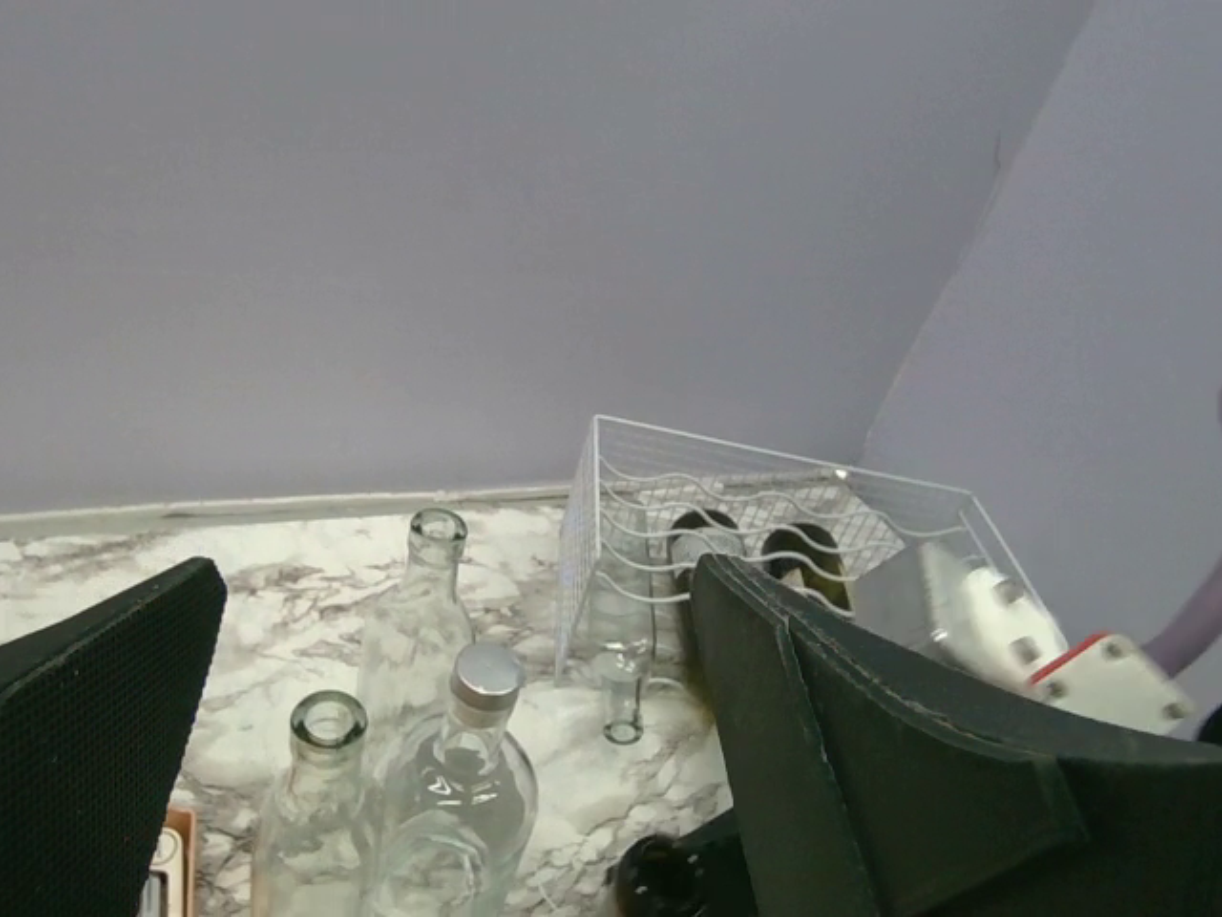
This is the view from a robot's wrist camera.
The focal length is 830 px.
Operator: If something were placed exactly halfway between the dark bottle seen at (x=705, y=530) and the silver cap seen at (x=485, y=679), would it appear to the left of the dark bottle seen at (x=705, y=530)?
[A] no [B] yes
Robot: [B]
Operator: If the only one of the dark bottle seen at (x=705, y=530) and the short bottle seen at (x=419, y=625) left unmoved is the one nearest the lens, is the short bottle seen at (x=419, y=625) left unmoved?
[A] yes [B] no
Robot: [A]
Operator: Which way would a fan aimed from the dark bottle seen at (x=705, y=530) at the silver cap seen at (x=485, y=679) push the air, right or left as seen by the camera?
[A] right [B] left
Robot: [B]
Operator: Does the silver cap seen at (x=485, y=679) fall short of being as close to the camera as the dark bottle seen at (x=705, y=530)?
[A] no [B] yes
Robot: [A]
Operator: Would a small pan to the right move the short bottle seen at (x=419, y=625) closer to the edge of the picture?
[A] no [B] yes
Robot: [B]
